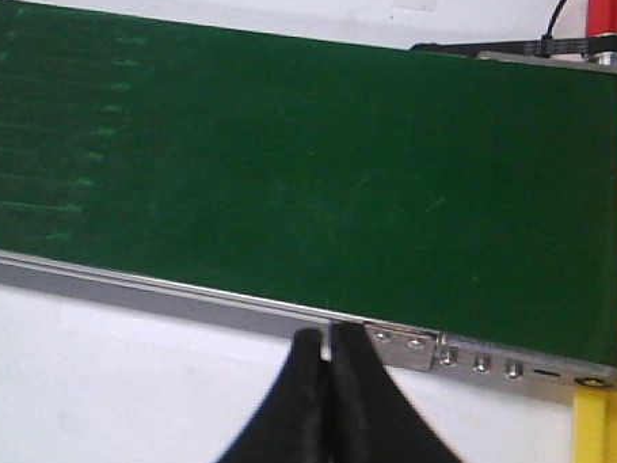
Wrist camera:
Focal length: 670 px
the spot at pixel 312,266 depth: 31 cm
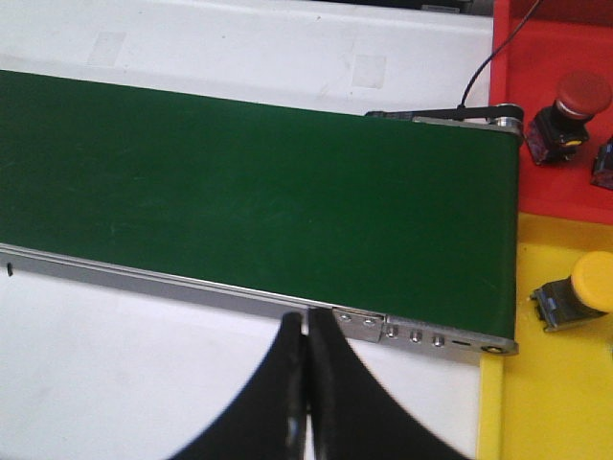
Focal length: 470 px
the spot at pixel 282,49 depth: 49 cm
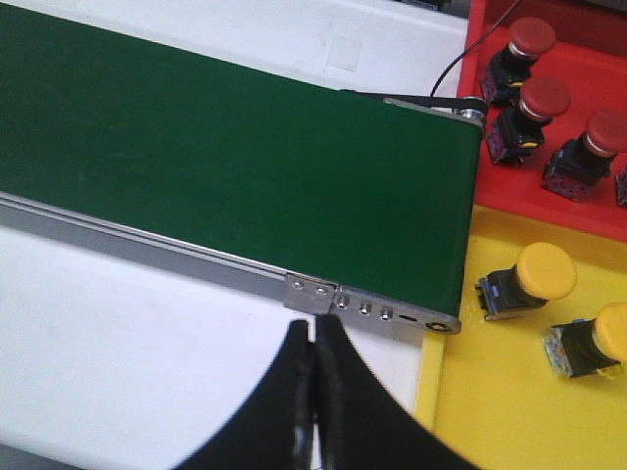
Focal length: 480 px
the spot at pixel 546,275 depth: 30 cm
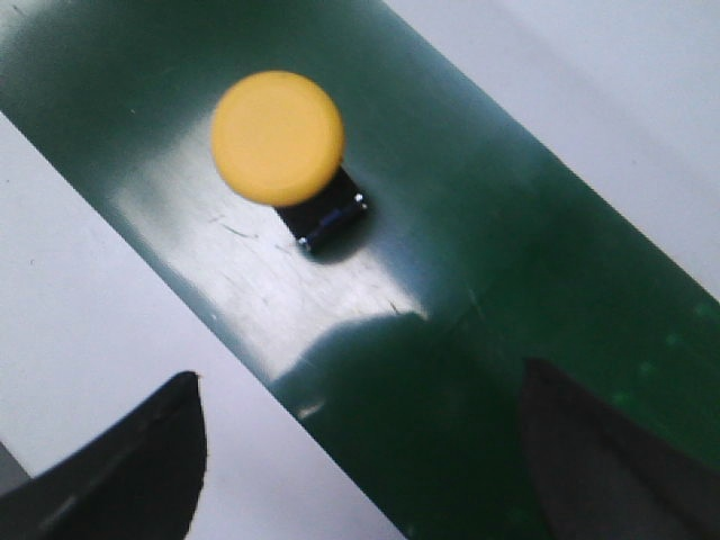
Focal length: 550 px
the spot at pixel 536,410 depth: 11 cm
